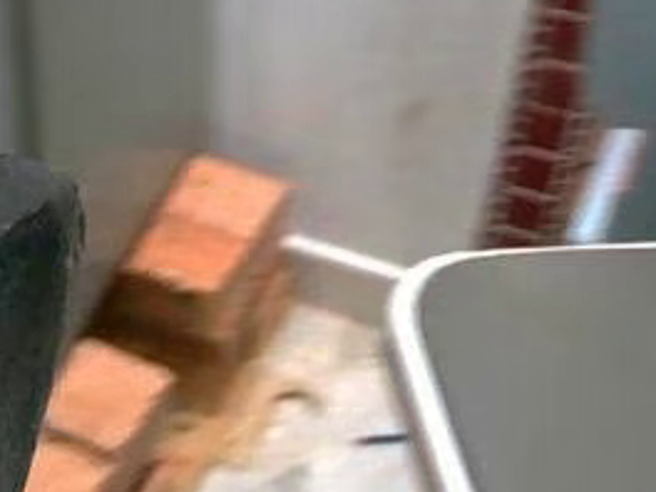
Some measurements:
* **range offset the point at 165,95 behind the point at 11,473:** 85.2 centimeters
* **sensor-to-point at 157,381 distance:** 85.9 centimeters
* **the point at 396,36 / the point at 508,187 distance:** 19.2 centimeters
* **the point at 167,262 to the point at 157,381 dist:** 14.4 centimeters
